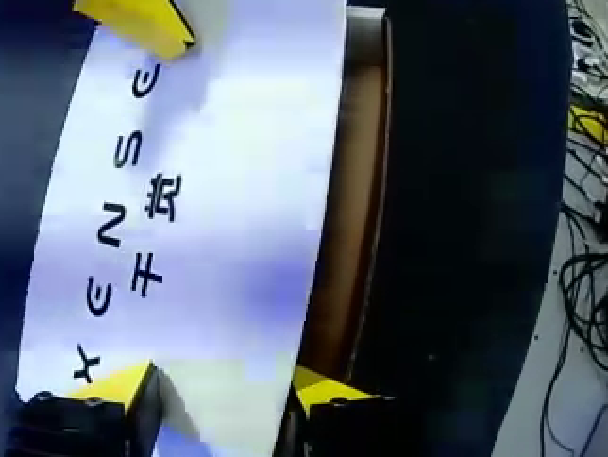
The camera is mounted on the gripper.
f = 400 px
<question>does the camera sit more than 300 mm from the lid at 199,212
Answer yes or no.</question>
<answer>no</answer>
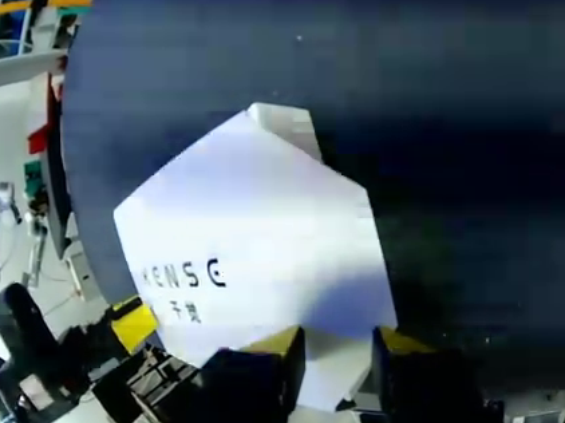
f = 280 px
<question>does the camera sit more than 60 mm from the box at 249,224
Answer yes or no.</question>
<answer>yes</answer>
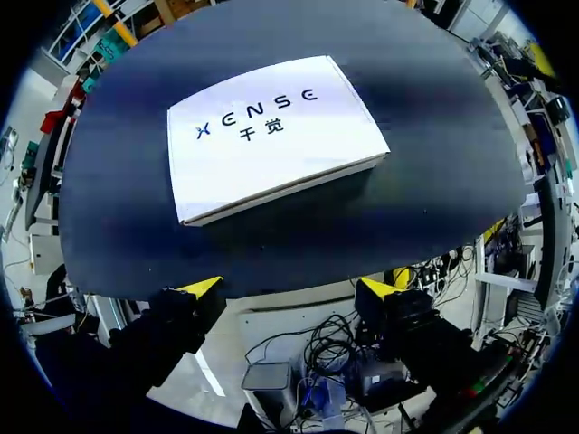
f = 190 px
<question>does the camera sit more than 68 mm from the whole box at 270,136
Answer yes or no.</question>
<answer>yes</answer>
